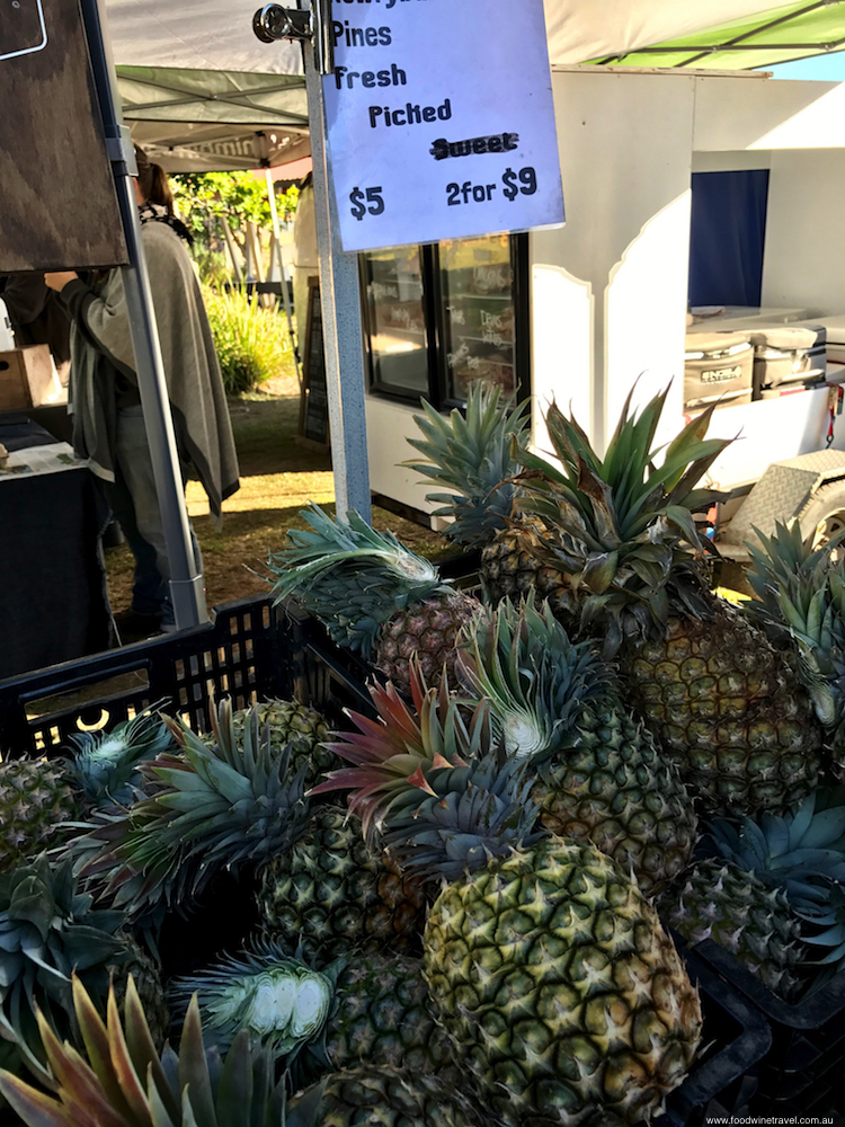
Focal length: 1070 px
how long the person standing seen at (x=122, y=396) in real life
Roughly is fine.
1.7 m
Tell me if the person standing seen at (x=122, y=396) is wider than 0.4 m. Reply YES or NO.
YES
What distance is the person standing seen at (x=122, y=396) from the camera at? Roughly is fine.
3.6 m
